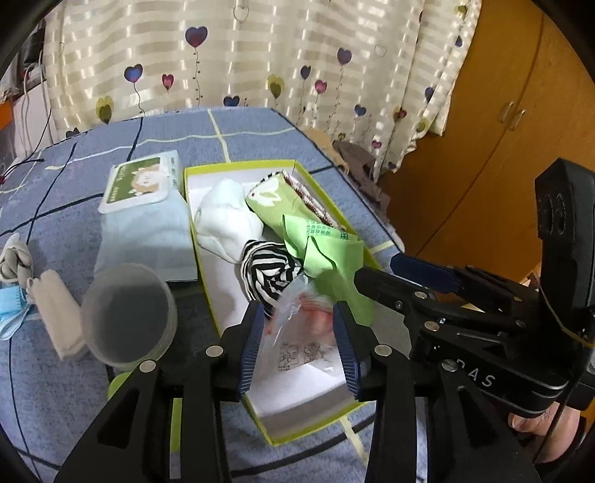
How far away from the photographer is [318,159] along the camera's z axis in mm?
364

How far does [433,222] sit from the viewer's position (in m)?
0.851

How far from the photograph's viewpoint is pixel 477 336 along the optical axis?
0.067 m

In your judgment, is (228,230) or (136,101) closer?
(228,230)

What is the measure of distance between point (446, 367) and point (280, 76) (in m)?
0.706

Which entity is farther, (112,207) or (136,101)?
(136,101)

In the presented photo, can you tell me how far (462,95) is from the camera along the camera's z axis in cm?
54.7

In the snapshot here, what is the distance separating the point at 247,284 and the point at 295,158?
0.844 ft

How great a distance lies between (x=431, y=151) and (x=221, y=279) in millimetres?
948

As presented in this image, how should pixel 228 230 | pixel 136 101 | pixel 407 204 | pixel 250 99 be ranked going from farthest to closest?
1. pixel 407 204
2. pixel 250 99
3. pixel 136 101
4. pixel 228 230

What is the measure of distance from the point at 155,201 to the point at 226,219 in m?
0.065

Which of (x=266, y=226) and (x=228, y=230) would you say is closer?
(x=228, y=230)

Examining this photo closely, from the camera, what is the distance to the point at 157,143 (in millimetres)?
321

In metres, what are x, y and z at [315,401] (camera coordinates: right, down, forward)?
(0.015, 0.118, 0.149)

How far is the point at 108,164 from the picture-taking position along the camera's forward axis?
263mm

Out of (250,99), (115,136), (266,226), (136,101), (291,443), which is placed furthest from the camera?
(250,99)

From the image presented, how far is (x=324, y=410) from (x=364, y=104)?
90.7cm

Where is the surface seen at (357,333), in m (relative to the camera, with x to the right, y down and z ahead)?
(0.026, 0.035, 0.089)

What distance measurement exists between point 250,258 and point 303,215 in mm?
65

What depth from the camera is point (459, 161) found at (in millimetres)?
672

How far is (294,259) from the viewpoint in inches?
7.55

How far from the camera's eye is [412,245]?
0.976m

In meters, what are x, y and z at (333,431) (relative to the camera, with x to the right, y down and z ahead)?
(0.030, 0.142, 0.135)
